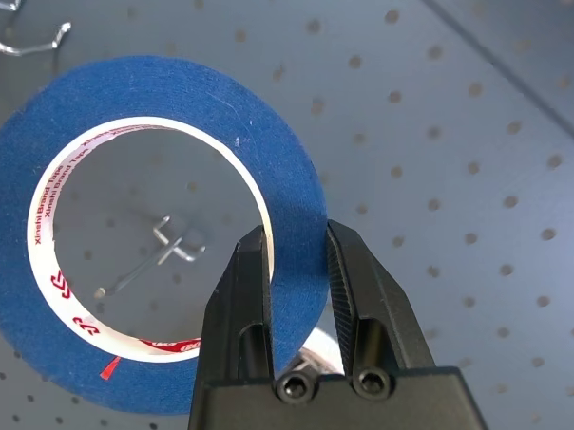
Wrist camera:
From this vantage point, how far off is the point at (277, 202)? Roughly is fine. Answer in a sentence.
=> The camera is separated from the point at (277, 202) by 12 centimeters.
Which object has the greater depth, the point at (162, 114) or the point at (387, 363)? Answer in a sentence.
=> Between the point at (162, 114) and the point at (387, 363), the greater distance from the camera belongs to the point at (162, 114).
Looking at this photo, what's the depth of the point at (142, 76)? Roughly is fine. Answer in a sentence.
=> The camera is separated from the point at (142, 76) by 12 centimeters.
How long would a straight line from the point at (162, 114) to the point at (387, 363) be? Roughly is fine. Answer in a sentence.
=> distance from the point at (162, 114) to the point at (387, 363) is roughly 10 centimeters
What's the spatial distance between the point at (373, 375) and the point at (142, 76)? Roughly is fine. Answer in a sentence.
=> In the real scene, the point at (373, 375) and the point at (142, 76) are separated by 11 centimeters, point to point.
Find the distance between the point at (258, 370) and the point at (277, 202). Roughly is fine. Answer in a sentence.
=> The Euclidean distance from the point at (258, 370) to the point at (277, 202) measures 6 centimeters.
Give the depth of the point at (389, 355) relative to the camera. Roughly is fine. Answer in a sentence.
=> The range from the camera to the point at (389, 355) is 8 centimeters.
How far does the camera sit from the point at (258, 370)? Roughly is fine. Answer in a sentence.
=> The z-distance from the camera to the point at (258, 370) is 8 centimeters.
